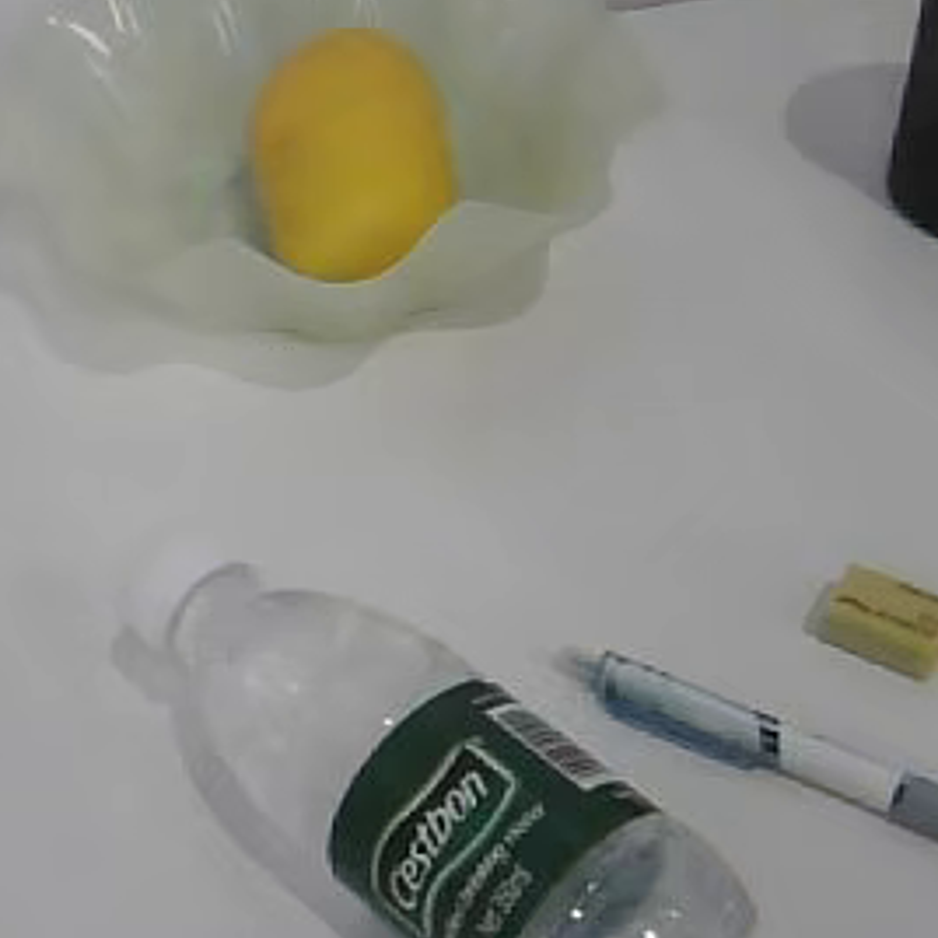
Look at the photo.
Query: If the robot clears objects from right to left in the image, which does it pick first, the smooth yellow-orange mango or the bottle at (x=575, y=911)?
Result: The bottle
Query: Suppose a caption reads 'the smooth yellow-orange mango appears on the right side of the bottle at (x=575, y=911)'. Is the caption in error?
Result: Yes
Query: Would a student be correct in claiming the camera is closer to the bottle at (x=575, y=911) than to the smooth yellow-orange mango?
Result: Yes
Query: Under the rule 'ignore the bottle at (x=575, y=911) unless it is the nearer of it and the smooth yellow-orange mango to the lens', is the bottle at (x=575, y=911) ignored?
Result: No
